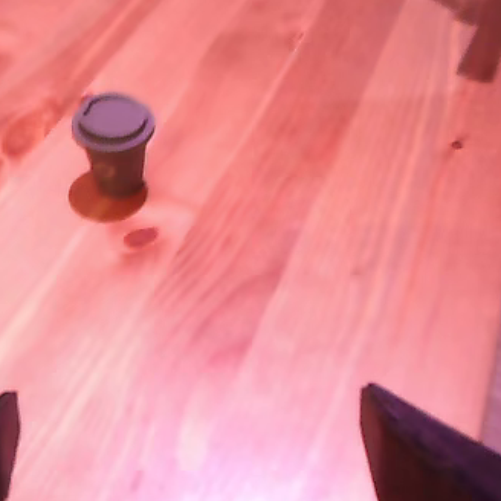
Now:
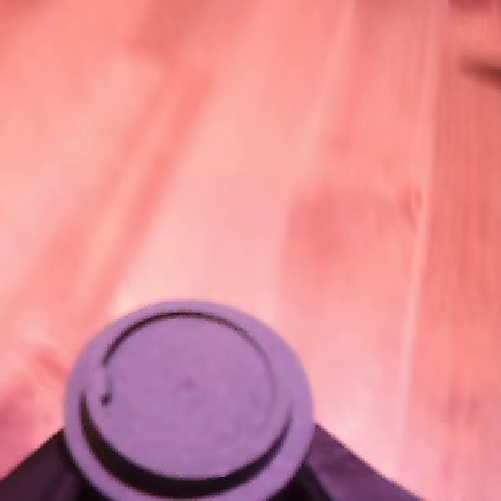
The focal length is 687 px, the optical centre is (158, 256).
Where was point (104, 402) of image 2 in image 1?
moved
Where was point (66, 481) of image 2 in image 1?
on the gripper
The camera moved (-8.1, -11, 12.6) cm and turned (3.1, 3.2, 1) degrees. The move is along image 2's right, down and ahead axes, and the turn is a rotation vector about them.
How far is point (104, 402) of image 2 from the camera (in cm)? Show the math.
In image 1: it moved, so can't triangulate
Estimated depth: about 9.8 cm
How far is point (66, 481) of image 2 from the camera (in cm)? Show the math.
In image 1: it moves with the camera, so can't triangulate
Estimated depth: about 9.2 cm
